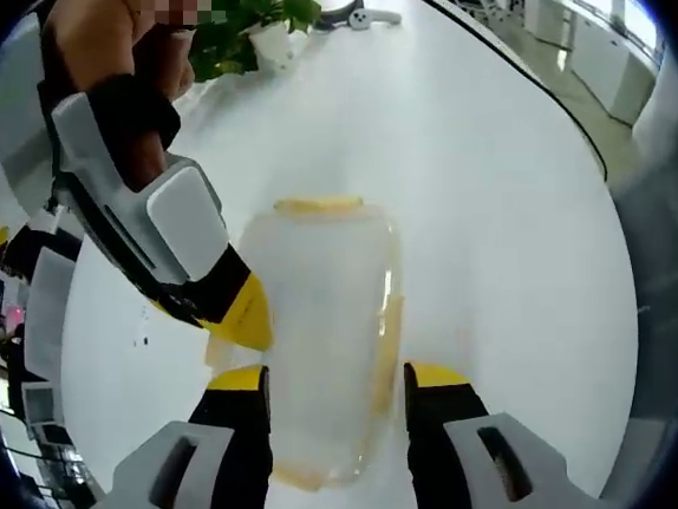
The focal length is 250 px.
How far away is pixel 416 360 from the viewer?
172 millimetres

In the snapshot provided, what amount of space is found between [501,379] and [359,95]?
378mm

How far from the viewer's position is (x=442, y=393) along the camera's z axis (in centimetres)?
7.7

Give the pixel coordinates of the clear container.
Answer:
(324,332)

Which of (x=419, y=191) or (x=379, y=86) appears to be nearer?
(x=419, y=191)

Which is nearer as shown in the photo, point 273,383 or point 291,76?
point 273,383

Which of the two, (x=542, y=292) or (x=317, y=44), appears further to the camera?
(x=317, y=44)

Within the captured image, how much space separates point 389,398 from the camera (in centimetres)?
16.6

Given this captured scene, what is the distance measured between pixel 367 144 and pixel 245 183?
160 mm

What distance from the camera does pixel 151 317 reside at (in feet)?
0.859

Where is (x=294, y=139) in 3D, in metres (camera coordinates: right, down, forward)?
(-0.058, -0.151, 0.303)

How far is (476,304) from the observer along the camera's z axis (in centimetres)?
17.4

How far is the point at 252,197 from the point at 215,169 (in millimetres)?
115

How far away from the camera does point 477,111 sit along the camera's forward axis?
245mm

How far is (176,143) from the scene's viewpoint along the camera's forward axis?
0.433m

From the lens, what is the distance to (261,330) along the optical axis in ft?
0.334

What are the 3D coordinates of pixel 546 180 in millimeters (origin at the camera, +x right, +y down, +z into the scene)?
(221, -78, 189)

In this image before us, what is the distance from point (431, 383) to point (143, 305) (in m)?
0.372
